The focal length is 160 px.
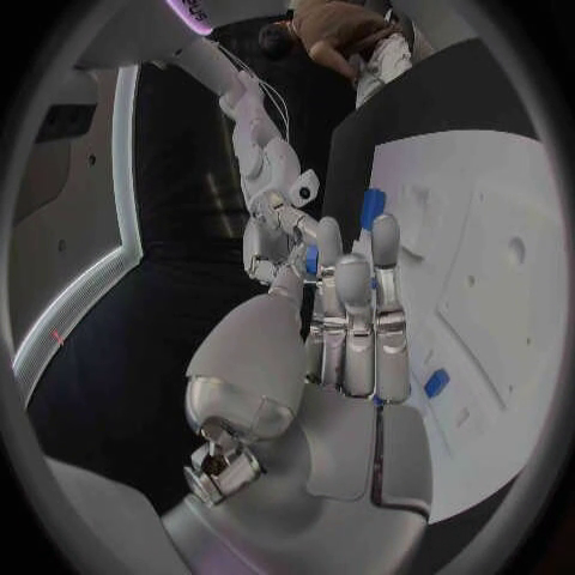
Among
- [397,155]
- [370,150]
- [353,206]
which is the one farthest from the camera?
[353,206]

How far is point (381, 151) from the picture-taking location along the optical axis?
22.5 cm

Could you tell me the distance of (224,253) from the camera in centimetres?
146.2

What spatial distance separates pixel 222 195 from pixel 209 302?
70.9 centimetres

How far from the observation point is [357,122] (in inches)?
12.37

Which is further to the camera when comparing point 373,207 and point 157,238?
point 157,238

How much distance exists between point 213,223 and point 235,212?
0.250 metres

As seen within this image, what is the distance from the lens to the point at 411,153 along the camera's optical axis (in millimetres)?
155

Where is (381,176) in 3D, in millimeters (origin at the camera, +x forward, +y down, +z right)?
(235, -160, 165)

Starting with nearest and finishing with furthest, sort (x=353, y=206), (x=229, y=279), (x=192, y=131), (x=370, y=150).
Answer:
1. (x=370, y=150)
2. (x=353, y=206)
3. (x=192, y=131)
4. (x=229, y=279)

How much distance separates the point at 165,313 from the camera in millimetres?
1151

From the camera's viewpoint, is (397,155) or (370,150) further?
(370,150)

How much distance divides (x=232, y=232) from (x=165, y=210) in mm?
814

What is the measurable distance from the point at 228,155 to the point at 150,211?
1173mm

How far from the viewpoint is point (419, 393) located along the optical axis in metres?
0.136

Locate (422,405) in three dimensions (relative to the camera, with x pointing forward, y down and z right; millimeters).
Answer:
(129, 108, 153)

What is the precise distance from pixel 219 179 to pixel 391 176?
124.4cm

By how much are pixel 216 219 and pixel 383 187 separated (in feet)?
4.478

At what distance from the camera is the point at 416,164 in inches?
5.93

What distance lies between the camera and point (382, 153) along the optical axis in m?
0.223

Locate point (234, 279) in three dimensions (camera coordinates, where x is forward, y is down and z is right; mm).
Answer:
(1411, -63, -499)

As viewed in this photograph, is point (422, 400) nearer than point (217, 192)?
Yes

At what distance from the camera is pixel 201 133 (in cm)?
89.5
